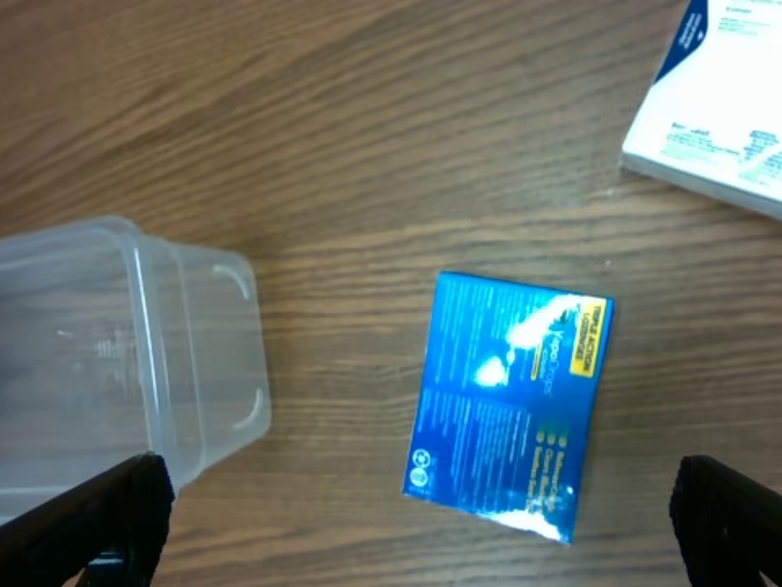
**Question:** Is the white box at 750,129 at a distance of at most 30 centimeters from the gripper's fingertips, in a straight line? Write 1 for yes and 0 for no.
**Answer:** 1

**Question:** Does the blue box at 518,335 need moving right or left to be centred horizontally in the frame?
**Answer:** Left.

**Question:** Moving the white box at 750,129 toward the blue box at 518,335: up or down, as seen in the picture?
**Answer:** Down.

